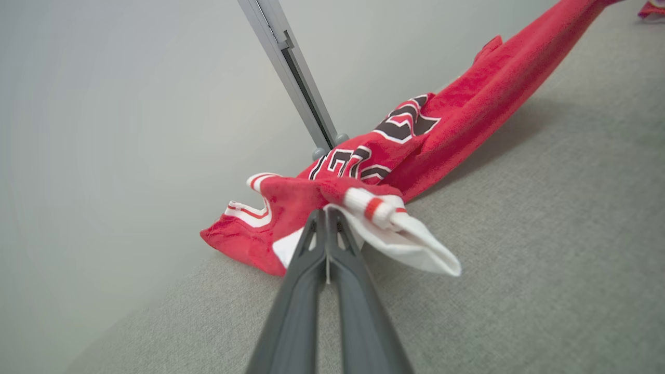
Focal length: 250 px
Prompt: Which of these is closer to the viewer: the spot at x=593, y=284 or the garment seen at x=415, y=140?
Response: The spot at x=593, y=284

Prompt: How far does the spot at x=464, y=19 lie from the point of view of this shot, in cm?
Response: About 66.4 cm

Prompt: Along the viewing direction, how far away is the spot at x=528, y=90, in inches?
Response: About 7.5 in

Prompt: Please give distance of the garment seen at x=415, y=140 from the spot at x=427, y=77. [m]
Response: About 0.616 m

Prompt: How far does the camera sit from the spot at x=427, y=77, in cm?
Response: About 69.7 cm

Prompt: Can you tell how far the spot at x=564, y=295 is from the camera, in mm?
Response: About 131 mm

